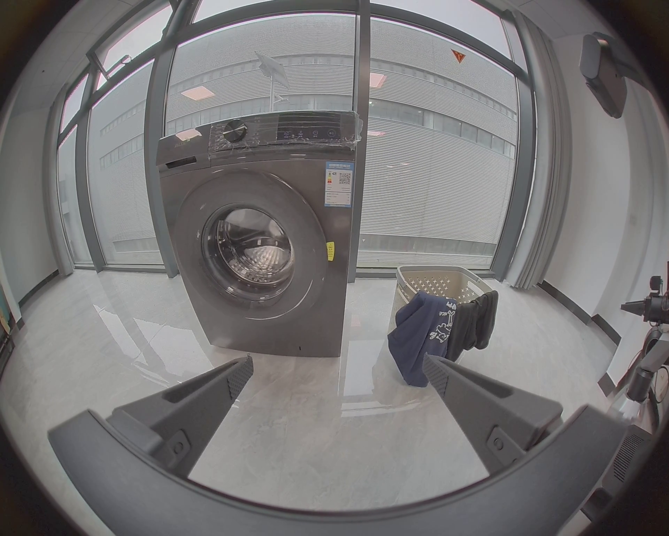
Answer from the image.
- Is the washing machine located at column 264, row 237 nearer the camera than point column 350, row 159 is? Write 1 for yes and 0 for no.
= 0
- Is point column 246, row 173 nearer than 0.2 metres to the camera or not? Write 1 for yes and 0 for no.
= 0
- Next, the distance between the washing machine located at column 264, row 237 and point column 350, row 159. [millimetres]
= 306
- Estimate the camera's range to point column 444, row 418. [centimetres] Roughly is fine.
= 45
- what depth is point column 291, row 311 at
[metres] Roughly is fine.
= 0.59
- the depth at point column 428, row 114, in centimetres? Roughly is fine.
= 92
